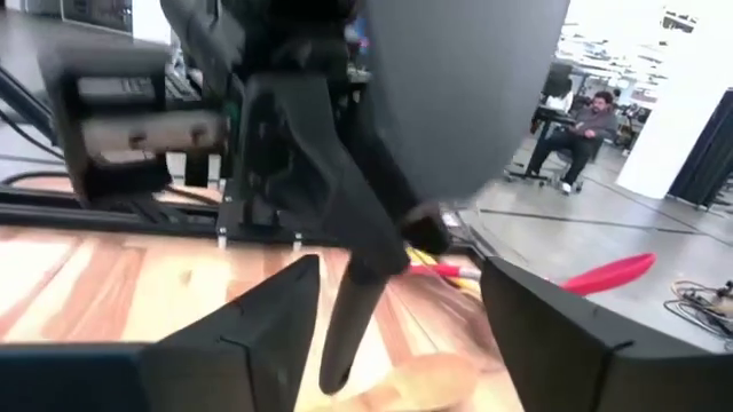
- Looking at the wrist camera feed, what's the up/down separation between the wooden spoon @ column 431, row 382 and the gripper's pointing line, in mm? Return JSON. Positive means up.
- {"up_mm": -222}
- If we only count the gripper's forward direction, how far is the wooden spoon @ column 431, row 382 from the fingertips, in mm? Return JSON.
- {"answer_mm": 174}
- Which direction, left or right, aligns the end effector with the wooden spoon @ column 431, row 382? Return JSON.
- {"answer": "right"}
